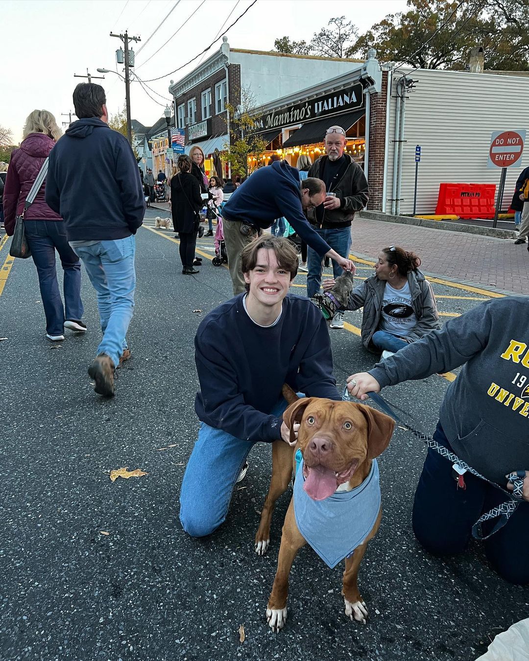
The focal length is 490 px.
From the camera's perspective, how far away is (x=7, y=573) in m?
2.12

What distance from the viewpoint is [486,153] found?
19.3m

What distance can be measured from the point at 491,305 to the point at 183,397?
2496 mm

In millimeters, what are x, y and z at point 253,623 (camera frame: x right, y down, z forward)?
(-41, 1133, 1885)

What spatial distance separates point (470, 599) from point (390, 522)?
0.53m

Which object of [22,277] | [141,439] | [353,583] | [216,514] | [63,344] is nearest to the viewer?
[353,583]

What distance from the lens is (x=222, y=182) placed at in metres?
11.5

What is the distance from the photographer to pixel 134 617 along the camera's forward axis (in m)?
1.89

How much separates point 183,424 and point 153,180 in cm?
3001

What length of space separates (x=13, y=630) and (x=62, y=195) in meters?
3.07

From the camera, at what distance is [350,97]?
60.8 ft

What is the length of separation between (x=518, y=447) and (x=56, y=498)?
90.0 inches

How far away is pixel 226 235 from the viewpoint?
16.4 ft

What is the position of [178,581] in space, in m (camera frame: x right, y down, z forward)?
(-0.37, 1.07, 2.07)

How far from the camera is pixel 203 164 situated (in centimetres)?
961

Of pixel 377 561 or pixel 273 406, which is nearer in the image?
pixel 377 561

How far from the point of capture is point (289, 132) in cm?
2375

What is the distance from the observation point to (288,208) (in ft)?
14.4

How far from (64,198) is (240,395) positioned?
2.46 m

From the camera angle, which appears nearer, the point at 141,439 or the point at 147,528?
the point at 147,528

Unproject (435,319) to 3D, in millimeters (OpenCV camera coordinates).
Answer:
(1578, -100, 4500)

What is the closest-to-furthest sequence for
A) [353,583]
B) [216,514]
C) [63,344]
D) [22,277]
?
[353,583], [216,514], [63,344], [22,277]

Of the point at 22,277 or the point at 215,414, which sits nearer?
the point at 215,414
